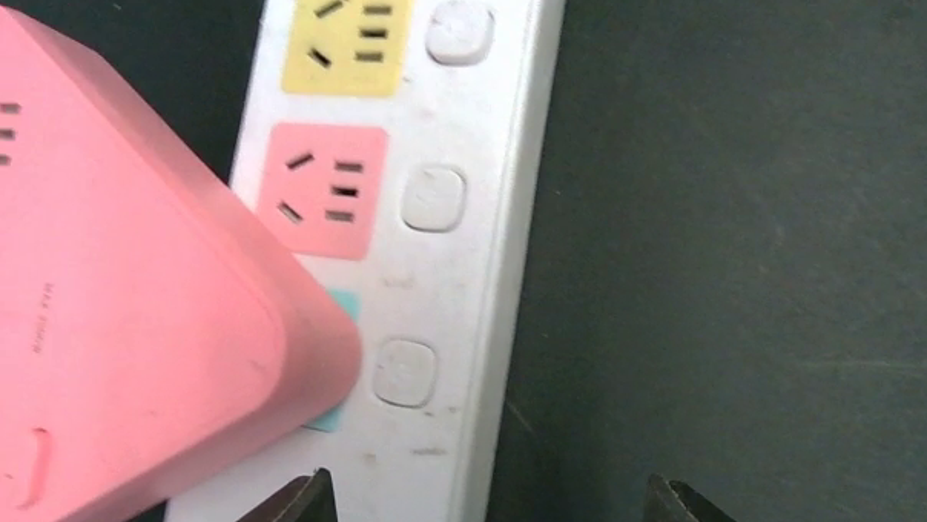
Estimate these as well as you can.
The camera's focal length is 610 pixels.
- Do the gripper's fingertips sit more than 0.053 m away from the socket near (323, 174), measured in a straight line?
(a) Yes (b) No
- a
- In the wrist camera image, which vertical direction is the white square button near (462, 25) from the teal outlet near (347, 300)? Choose down or up.
(a) down (b) up
- b
- Does steering the gripper right carry it toward the yellow outlet near (347, 46)?
(a) Yes (b) No
- b
